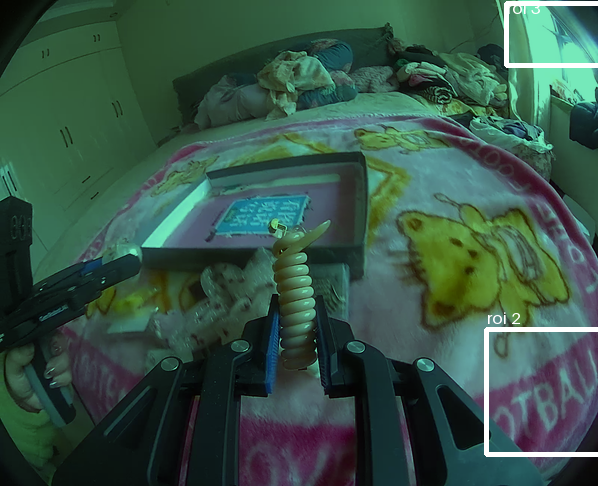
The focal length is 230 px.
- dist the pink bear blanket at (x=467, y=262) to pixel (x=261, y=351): 0.199 meters
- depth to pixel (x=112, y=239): 0.401 meters
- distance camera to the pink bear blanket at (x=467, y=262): 0.172 meters
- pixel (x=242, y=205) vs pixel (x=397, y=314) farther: Pixel (x=242, y=205)
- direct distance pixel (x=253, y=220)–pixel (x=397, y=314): 0.212 meters
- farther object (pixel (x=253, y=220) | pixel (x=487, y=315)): Pixel (x=253, y=220)
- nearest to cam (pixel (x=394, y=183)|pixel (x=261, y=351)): Pixel (x=261, y=351)
